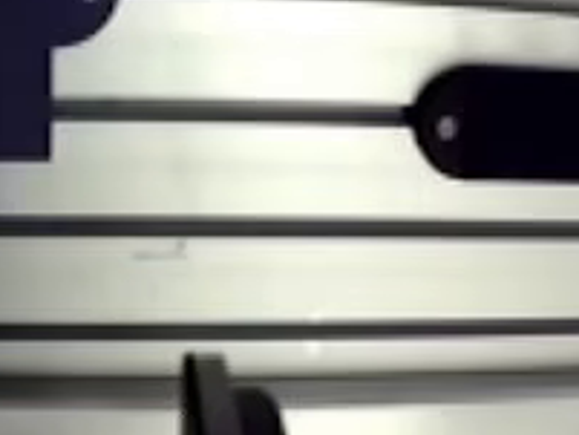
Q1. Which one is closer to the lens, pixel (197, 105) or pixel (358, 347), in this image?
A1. Pixel (197, 105)

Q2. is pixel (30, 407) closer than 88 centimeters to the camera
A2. Yes

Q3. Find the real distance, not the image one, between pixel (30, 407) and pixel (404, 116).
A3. Around 19.5 centimeters

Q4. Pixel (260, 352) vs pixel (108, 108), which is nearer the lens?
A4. Pixel (108, 108)

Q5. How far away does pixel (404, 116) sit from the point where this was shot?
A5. Around 43.0 centimeters

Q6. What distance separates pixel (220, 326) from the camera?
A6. Around 46.2 centimeters

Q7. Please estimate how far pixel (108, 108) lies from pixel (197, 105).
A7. Around 3.3 centimeters

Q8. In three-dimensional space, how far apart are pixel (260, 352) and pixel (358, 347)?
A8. Around 4.3 centimeters

